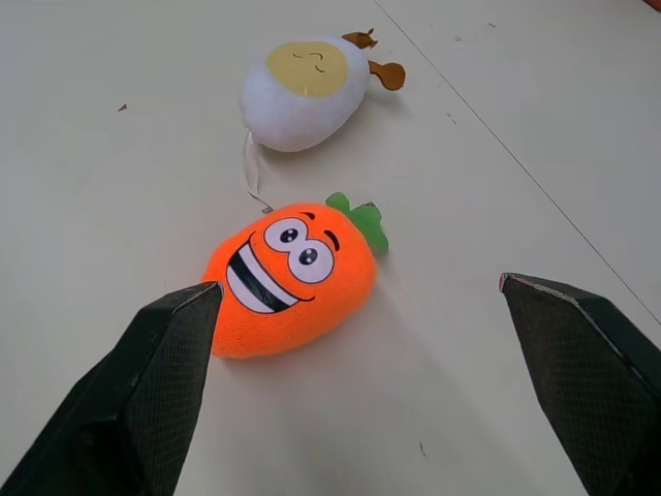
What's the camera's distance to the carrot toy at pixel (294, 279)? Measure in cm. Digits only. 18
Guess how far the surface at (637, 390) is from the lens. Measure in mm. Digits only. 60
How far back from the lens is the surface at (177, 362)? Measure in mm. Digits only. 74
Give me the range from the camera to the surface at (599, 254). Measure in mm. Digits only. 289
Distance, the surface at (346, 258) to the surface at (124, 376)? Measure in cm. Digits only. 13
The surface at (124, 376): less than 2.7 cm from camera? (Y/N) N
